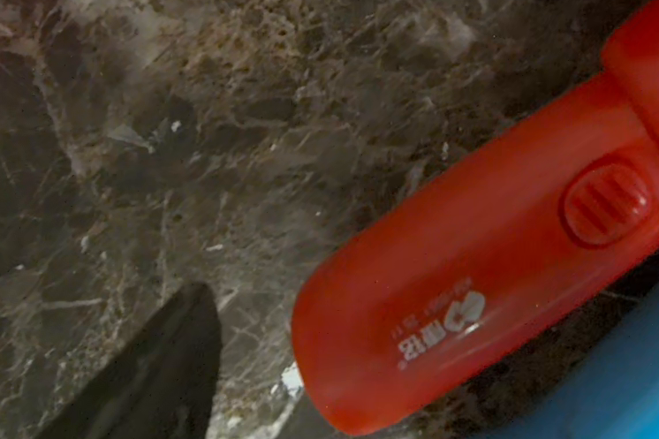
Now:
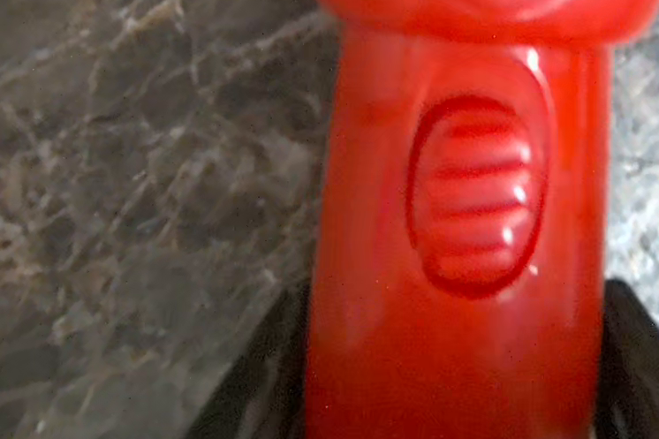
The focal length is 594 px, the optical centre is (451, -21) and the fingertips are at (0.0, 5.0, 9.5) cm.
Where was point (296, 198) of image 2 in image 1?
[458, 58]
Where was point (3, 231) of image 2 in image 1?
[284, 25]
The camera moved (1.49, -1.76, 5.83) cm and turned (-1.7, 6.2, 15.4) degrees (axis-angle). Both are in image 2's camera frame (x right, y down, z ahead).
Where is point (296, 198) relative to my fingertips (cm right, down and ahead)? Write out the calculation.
Same point in image 1: (458, 58)
Lens distortion: small
With the camera's turn undone = (458, 58) rotated by (1.7, -6.2, -15.4) degrees = (413, 44)
Shift in y = 44 − 198 = -154 px
Pixels from centre = 44 − (-21) = 65 px
Depth = (focal length × move down − pixels from centre × move ahead) ÷ shift = (594 × (-1.76) − 65 × 5.83) ÷ (-154) = (-1045.44 − 378.95) ÷ (-154) = -1424.39 ÷ (-154) = 9.2 cm
Right of the camera ≈ -2.4 cm
Down from the camera ≈ 3.2 cm
Offset = (right, down, depth) − fingertips = (-2.4, 3.2, 9.2) − (0.0, 5.0, 9.5) = (-2.4, -1.8, -0.3) cm
Is that point where the fingertips would close? maybe
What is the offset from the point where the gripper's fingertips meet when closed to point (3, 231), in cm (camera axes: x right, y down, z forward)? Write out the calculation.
Same point in image 1: (284, 25)
Lens distortion: small
With the camera's turn undone = (284, 25) rotated by (1.7, -6.2, -15.4) degrees = (230, 62)
Shift in x = 230 − 3 = 227 px
Pixels from centre = 230 − 451 = -221 px
Depth = (focal length × move right − pixels from centre × move ahead) ÷ shift = (594 × 1.49 − (-221) × 5.83) ÷ 227 = (885.06 − (-1288.43)) ÷ 227 = 2173.49 ÷ 227 = 9.6 cm
Right of the camera ≈ -7.2 cm
Down from the camera ≈ 3.8 cm
Offset = (right, down, depth) − fingertips = (-7.2, 3.8, 9.6) − (0.0, 5.0, 9.5) = (-7.2, -1.2, 0.1) cm
Is that point where the fingertips would close? no
